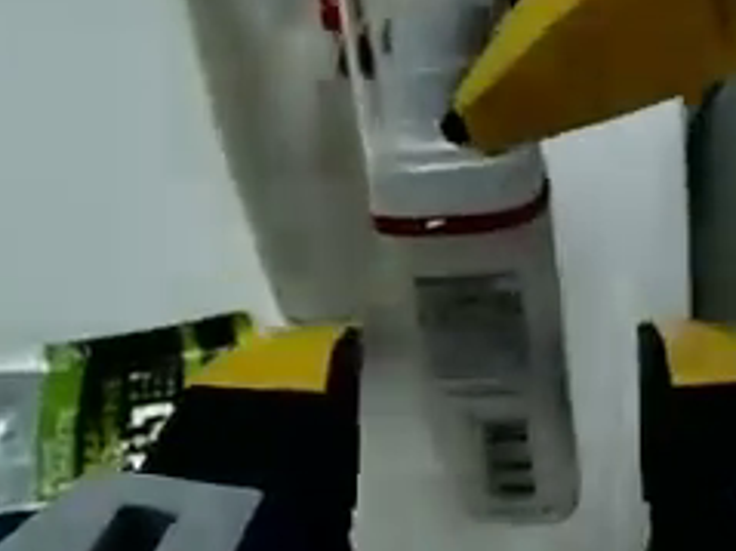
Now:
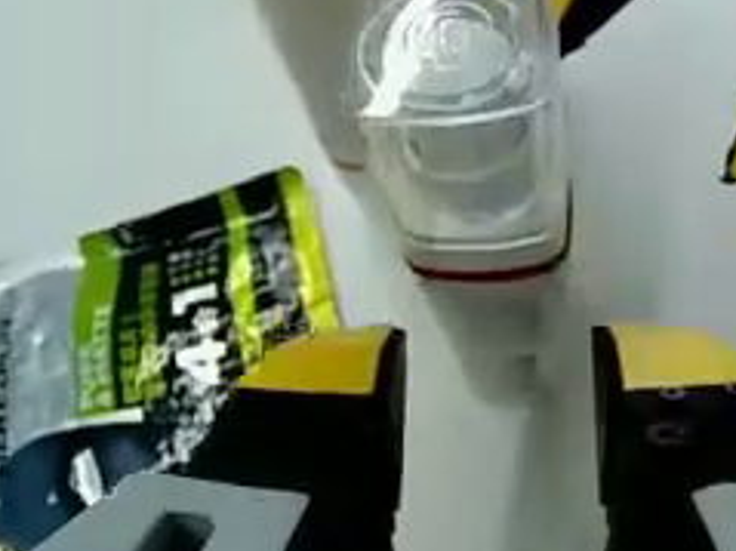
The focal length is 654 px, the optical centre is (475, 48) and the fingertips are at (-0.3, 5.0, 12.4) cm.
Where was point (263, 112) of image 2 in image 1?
[217, 258]
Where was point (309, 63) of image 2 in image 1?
[264, 211]
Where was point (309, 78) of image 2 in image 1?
[262, 226]
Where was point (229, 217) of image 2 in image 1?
[186, 348]
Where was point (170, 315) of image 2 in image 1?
[131, 425]
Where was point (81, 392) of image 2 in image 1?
[43, 480]
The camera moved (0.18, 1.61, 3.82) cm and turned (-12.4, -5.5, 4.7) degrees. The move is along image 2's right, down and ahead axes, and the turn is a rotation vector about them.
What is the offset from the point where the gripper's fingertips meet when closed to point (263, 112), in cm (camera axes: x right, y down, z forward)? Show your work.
In image 1: (217, 258)
Lens distortion: too large to triangulate
Depth ~ 24.6 cm
Right of the camera ~ -8.3 cm
Down from the camera ~ 2.5 cm
From the fingertips = (right, down, depth) - fingertips = (-8.3, 2.5, 24.6) - (-0.3, 5.0, 12.4) = (-8.0, -2.5, 12.2) cm
Between the fingers? no
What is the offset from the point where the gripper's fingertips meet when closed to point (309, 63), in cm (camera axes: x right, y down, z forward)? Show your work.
In image 1: (264, 211)
Lens distortion: too large to triangulate
Depth ~ 15.0 cm
Right of the camera = (x - centre x) * depth / focal length = (309 - 475) * 15.0 / 654 = -3.8 cm
Down from the camera = (y - centre y) * depth / focal length = (63 - 48) * 15.0 / 654 = 0.3 cm
From the fingertips = (right, down, depth) - fingertips = (-3.8, 0.3, 15.0) - (-0.3, 5.0, 12.4) = (-3.5, -4.7, 2.6) cm
Between the fingers? no
